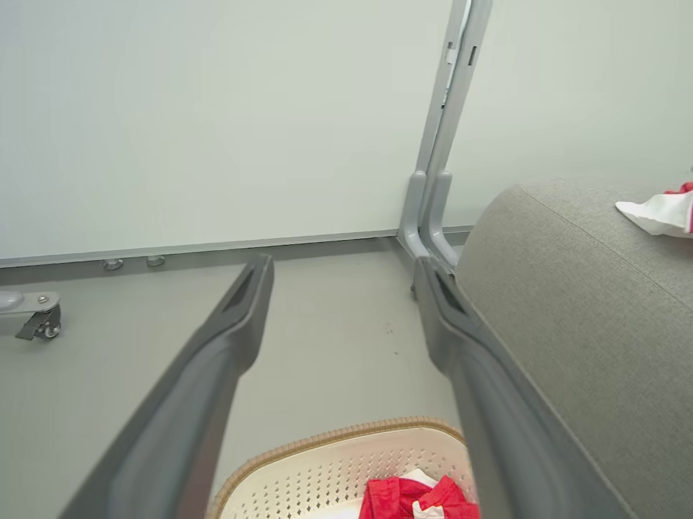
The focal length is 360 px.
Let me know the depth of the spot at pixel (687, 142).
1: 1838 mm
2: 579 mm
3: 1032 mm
3
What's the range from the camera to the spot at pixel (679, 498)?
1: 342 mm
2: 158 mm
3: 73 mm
1
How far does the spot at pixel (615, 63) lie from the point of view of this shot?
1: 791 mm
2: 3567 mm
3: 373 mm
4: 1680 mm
1
